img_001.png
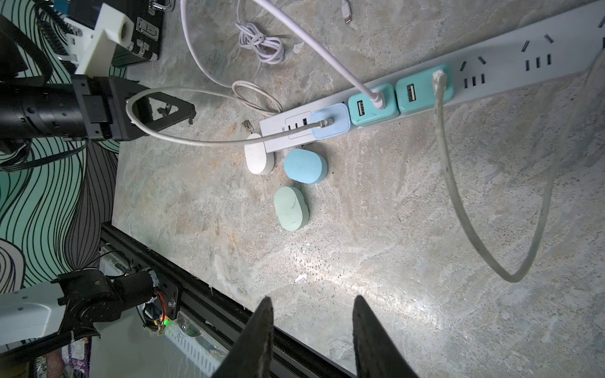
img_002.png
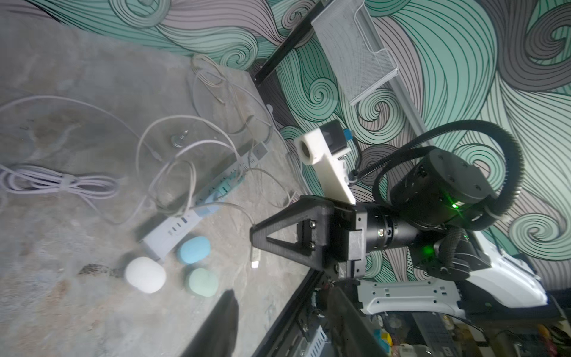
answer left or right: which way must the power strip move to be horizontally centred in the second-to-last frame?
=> Left.
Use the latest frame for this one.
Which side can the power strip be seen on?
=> Left.
